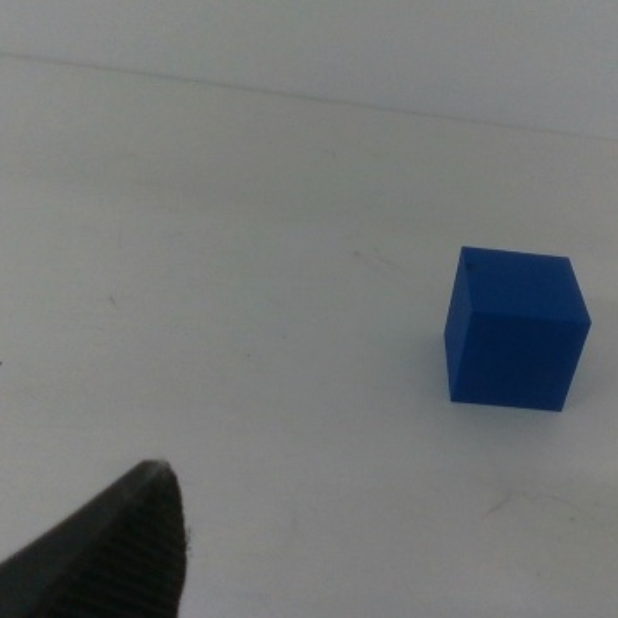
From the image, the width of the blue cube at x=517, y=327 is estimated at 0.065 meters.
